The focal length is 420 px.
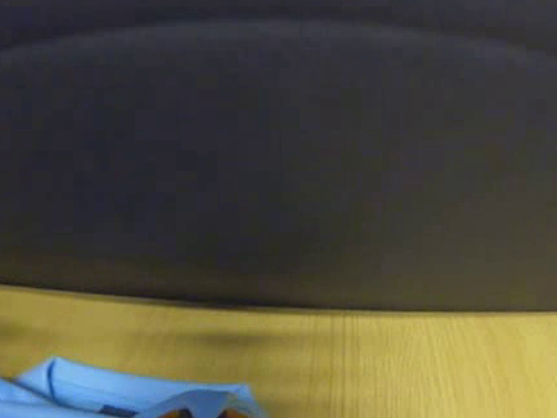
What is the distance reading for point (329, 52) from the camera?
16.9 cm

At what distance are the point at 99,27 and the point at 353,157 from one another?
14.1 cm

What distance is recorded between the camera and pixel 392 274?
0.929ft

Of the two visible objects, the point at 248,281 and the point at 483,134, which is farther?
the point at 248,281

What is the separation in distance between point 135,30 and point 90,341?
27.0 centimetres

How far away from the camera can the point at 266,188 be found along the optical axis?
22.5 centimetres

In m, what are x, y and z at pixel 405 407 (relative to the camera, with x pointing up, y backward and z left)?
(-0.148, -0.243, -0.094)

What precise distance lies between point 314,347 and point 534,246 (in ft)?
0.610

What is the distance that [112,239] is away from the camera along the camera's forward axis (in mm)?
266

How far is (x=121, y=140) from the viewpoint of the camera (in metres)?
0.203

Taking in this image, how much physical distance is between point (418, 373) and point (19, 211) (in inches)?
12.51

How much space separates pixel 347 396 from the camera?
25.3cm

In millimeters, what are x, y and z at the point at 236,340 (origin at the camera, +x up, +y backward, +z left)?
(-115, -303, 31)

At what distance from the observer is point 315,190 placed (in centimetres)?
22.5

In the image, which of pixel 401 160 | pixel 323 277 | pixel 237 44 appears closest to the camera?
pixel 237 44

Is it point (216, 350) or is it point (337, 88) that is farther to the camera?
point (216, 350)

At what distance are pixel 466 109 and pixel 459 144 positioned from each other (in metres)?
0.022

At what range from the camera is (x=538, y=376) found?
0.257m

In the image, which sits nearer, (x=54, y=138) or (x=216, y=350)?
(x=54, y=138)

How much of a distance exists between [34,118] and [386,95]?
18.2 cm

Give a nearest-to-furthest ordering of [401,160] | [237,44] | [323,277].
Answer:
[237,44], [401,160], [323,277]

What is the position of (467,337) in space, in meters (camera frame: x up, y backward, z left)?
(-0.113, -0.301, -0.162)

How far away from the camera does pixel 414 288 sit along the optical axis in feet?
0.978
